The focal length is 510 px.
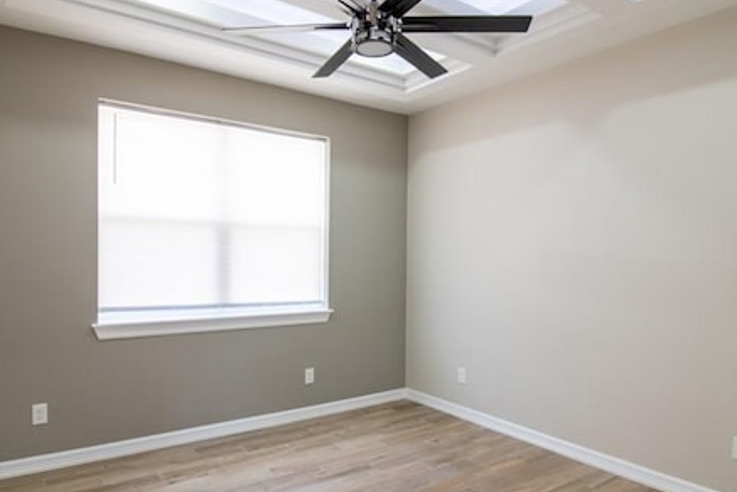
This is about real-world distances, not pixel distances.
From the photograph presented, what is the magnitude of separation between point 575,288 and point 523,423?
1.07 metres

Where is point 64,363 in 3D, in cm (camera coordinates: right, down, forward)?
(-186, 72, 304)

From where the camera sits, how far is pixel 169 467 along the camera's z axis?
304 cm

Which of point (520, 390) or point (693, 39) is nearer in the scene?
point (693, 39)

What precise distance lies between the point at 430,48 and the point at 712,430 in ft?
8.84

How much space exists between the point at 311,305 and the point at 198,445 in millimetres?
1381

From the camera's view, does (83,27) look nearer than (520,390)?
Yes

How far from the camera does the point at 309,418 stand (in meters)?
4.01

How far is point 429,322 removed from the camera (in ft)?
14.8

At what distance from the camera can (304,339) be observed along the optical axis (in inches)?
160

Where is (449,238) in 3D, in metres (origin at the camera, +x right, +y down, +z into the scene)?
(0.68, -0.05, 4.34)

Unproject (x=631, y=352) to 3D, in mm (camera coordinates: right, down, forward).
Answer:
(1604, 661, 3121)

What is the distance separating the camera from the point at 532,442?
3.57m

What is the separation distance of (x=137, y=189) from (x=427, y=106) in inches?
96.9

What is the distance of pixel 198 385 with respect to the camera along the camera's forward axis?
3524 mm

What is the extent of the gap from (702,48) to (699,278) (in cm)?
124

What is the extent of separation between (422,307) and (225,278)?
178 cm

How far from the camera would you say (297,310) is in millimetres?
4053

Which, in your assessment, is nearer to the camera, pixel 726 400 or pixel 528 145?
pixel 726 400

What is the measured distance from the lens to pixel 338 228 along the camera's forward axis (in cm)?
430

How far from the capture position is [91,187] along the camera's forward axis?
3173 mm
